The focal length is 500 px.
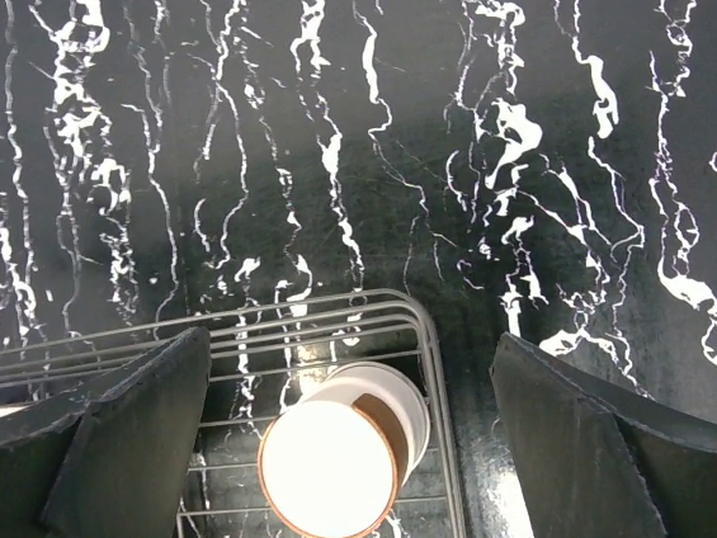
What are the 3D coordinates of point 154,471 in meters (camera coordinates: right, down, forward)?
(-0.045, 0.045, 0.108)

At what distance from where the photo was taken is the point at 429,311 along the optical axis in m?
0.329

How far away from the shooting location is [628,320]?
0.981ft

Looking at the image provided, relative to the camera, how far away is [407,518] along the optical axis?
0.324 m

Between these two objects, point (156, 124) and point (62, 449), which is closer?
point (62, 449)

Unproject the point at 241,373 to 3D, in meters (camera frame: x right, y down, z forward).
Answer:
(-0.082, 0.074, 0.347)

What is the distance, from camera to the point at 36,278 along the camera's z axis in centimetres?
41.2

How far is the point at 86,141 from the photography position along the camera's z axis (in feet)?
1.335

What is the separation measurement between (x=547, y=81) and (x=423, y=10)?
0.098 m

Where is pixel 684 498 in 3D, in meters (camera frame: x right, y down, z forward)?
(0.042, 0.029, 0.062)

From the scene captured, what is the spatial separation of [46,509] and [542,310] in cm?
29.0

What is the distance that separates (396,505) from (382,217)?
19.3 centimetres

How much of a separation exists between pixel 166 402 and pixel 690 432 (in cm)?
10.4

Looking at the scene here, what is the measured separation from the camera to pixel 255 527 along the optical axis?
0.350 meters

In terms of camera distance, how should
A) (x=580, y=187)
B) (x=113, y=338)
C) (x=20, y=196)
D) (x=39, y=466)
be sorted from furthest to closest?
(x=20, y=196) > (x=113, y=338) > (x=580, y=187) > (x=39, y=466)

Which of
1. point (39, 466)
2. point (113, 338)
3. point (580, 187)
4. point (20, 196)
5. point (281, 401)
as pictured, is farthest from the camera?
point (20, 196)

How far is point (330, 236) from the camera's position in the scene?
13.74 inches

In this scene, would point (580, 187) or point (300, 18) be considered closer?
point (580, 187)

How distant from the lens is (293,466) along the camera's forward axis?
23.1cm

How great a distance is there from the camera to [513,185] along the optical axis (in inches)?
12.63

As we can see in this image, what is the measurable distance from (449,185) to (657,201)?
0.409ft

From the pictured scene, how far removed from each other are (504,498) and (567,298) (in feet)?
0.433

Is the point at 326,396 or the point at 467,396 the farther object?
the point at 467,396
